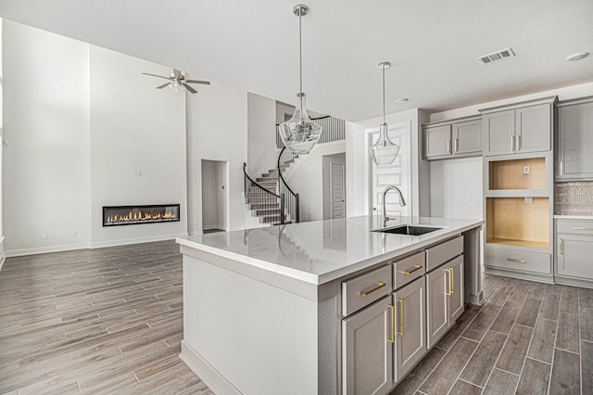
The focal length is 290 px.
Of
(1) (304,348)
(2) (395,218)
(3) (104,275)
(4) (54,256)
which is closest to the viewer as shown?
(1) (304,348)

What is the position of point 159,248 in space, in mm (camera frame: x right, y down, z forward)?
(-3027, 1118, 6445)

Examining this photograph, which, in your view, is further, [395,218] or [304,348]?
[395,218]

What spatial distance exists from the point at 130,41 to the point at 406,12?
2.58 metres

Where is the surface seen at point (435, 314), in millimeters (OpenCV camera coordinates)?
(1041, 875, 2172)

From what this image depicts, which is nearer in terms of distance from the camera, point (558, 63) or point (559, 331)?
point (559, 331)

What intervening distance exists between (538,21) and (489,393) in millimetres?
3031

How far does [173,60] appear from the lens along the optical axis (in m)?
3.27

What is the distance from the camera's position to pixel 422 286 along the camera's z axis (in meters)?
1.97

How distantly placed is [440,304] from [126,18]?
3.48m

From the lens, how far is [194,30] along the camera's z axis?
2.69 metres

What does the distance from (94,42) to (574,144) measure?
582cm

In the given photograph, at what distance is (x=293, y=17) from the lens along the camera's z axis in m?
2.49

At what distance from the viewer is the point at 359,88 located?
4.29 metres

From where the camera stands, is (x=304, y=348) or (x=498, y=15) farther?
(x=498, y=15)

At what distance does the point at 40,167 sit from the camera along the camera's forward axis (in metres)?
5.95

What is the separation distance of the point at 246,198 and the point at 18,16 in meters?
6.65

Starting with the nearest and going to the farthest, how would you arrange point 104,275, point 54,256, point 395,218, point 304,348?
point 304,348 → point 395,218 → point 104,275 → point 54,256

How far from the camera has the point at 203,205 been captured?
9.45m

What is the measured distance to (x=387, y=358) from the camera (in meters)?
1.64

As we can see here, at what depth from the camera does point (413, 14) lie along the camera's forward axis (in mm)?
2492

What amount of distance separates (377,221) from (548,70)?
2969 millimetres

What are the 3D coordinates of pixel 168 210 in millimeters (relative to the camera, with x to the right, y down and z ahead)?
(-3355, 351, 7609)
